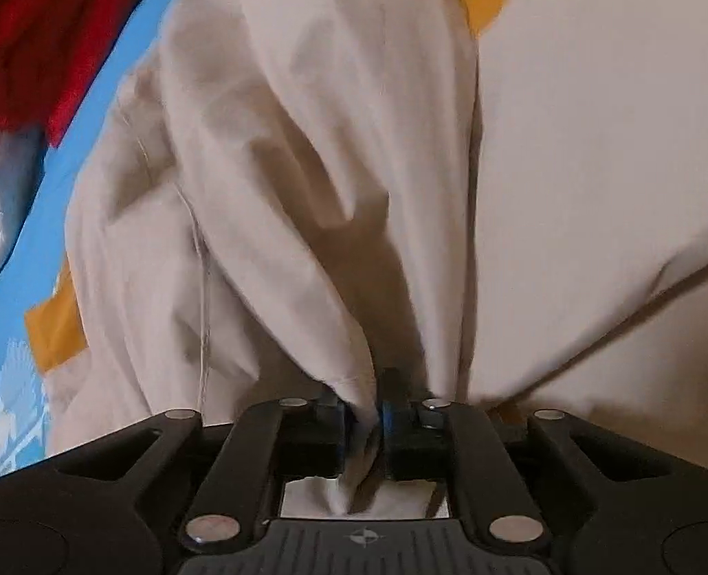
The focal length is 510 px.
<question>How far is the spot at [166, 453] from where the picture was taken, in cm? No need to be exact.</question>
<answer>About 8 cm from the camera.</answer>
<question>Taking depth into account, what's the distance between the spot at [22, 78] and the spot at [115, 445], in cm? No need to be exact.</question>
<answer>My estimate is 70 cm.</answer>
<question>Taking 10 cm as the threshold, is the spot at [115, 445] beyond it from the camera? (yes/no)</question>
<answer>no</answer>
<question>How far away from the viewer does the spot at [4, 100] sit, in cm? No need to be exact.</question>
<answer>Maybe 56 cm.</answer>
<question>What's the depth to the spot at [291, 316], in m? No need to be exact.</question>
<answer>0.12 m from the camera.</answer>
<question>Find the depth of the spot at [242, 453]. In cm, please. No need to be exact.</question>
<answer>8 cm from the camera.</answer>
